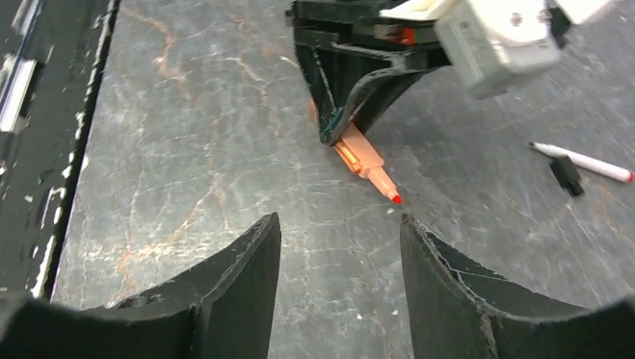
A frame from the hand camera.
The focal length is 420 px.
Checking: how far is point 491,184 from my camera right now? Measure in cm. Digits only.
32.1

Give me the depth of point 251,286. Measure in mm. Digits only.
102

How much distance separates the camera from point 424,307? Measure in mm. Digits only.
101

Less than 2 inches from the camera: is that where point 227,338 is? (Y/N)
N

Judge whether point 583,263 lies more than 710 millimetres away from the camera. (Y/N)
N

